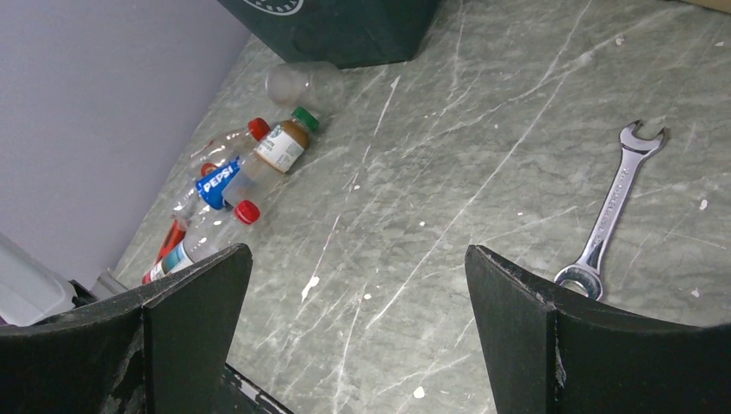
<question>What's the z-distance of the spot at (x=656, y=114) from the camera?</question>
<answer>It's 13 inches away.</answer>
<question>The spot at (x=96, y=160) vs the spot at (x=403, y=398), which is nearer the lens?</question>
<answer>The spot at (x=403, y=398) is closer.</answer>
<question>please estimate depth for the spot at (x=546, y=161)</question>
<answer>Depth: 14 inches.</answer>
